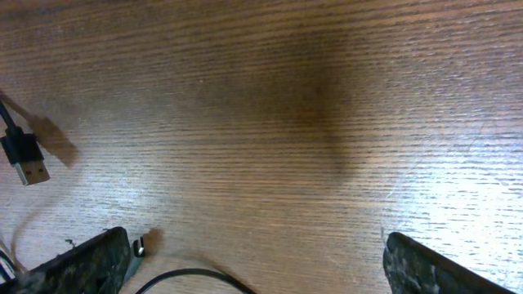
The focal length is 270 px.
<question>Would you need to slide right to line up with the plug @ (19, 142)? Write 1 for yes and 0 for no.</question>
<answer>0</answer>
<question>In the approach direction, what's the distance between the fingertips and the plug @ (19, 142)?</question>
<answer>6.4 cm ahead.</answer>
